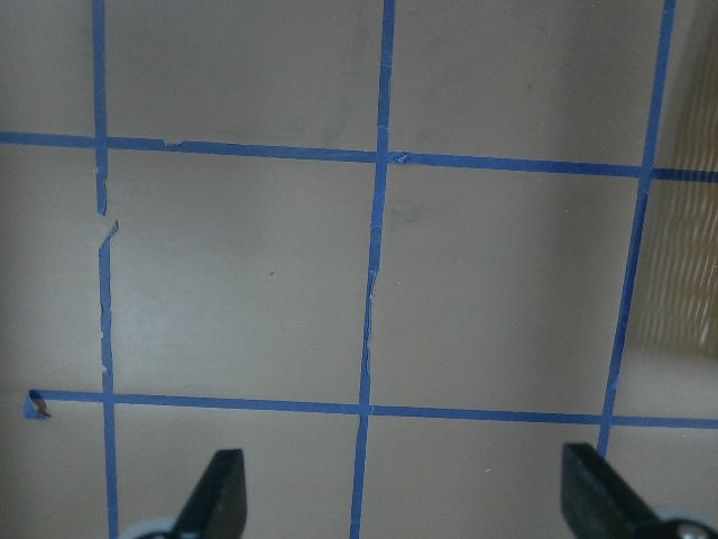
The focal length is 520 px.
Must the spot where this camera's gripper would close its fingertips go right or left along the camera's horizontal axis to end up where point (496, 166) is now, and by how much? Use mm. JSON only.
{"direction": "right", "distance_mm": 108}

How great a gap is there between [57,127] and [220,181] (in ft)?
0.479

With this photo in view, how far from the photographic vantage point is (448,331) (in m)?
0.492

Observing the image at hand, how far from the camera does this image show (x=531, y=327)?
49.2 centimetres

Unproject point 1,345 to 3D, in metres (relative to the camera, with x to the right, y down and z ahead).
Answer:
(-0.338, 0.071, 0.488)

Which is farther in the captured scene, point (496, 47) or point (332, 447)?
point (332, 447)

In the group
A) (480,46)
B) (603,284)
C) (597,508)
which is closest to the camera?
(597,508)

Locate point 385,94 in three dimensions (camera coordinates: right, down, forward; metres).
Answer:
(0.021, -0.150, 0.449)

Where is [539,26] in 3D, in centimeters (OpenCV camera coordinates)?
(15.0, -20.5, 44.0)

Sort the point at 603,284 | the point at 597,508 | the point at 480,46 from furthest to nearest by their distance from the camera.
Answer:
the point at 603,284, the point at 480,46, the point at 597,508

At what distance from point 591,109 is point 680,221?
13.3 cm

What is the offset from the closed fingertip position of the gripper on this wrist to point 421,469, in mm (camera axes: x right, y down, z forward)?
(48, 142, 359)

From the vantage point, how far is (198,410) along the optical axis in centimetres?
50.3

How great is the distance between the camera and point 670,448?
0.519m

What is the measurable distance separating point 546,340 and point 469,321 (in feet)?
0.252

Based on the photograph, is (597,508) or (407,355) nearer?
(597,508)

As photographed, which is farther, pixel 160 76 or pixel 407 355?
pixel 407 355

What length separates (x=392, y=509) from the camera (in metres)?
0.527

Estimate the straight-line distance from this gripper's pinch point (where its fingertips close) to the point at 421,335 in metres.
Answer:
0.335

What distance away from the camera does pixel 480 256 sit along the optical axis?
478 mm

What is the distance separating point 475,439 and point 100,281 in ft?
1.266

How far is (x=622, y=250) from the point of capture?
18.87 inches

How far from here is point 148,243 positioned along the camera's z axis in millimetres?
471

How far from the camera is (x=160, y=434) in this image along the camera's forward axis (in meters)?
0.508

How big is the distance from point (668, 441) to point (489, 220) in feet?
0.954

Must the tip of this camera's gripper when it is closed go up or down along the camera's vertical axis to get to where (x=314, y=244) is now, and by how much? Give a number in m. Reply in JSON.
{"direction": "up", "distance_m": 0.081}

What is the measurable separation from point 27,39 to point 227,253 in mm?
243
